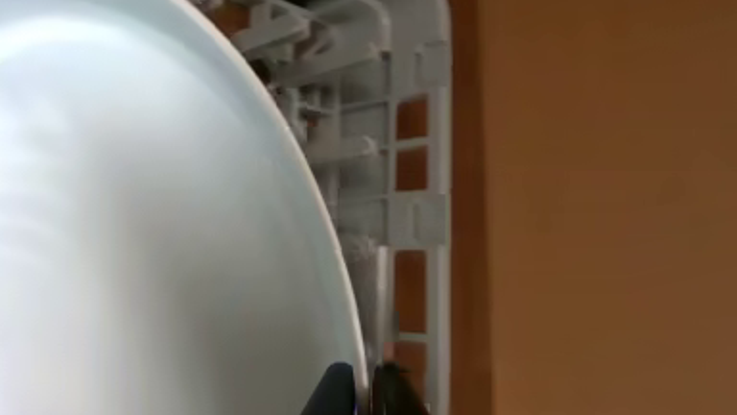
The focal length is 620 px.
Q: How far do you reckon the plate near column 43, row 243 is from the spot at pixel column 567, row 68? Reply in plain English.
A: The direct distance between the plate near column 43, row 243 and the spot at pixel column 567, row 68 works out to 50.0 centimetres.
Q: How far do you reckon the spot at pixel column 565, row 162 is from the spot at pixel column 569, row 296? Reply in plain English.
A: The direct distance between the spot at pixel column 565, row 162 and the spot at pixel column 569, row 296 works out to 11.6 centimetres.
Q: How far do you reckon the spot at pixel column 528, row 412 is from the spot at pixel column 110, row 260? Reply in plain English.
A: The direct distance between the spot at pixel column 528, row 412 and the spot at pixel column 110, row 260 works out to 50.0 centimetres.
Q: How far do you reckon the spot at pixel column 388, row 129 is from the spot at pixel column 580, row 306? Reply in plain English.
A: The direct distance between the spot at pixel column 388, row 129 and the spot at pixel column 580, row 306 works out to 25.5 centimetres.
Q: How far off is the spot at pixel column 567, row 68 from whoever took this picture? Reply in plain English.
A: From the lens, the spot at pixel column 567, row 68 is about 55.0 centimetres away.
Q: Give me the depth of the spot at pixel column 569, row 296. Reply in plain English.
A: Relative to the camera, the spot at pixel column 569, row 296 sits at a depth of 54.4 centimetres.
